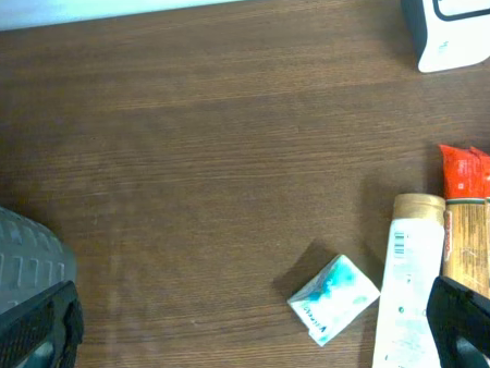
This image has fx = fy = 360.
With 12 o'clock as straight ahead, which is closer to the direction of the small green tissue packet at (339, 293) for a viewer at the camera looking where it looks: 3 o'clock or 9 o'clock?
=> 3 o'clock
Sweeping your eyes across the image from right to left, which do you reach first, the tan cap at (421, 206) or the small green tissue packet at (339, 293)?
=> The tan cap
